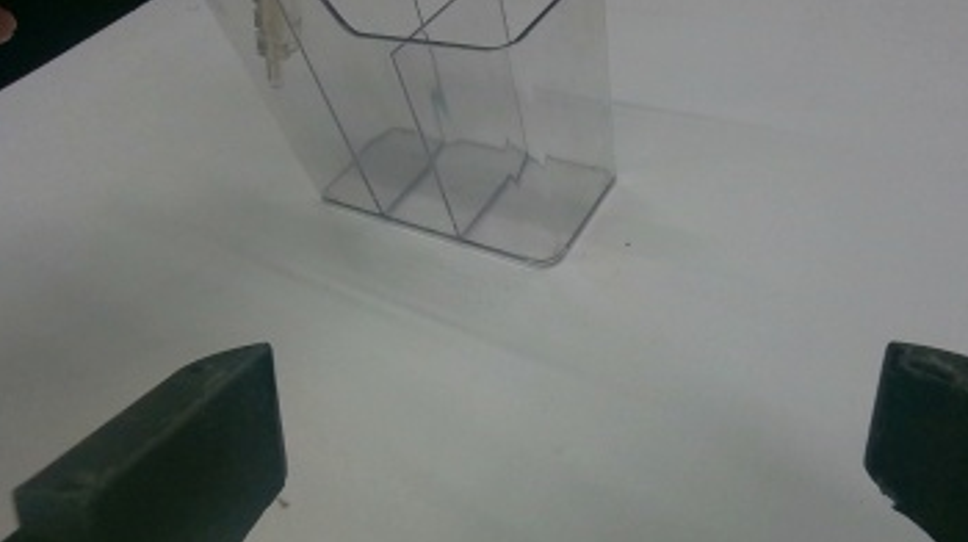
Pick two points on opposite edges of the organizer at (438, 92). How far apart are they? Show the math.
Real size ≈ 13.1 cm
Edges: (283, 129), (609, 129)
Apparent size = 609 - 283 = 326 px
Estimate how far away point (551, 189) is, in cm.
20.2
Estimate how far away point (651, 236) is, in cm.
22.4
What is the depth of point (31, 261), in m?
0.296
